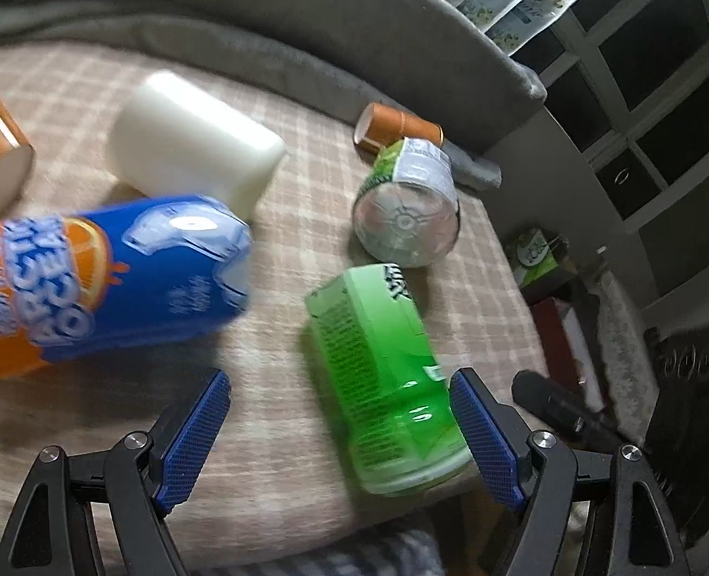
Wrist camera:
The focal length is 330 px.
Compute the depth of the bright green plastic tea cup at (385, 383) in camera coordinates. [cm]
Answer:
15.0 cm.
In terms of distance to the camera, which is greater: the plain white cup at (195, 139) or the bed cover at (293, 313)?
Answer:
The bed cover.
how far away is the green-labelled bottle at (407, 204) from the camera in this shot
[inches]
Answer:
8.9 in.
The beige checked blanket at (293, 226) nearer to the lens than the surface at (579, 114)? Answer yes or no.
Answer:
Yes.
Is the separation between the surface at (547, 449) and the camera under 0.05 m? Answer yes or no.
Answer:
No.
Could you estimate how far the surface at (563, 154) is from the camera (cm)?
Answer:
49.8 cm.
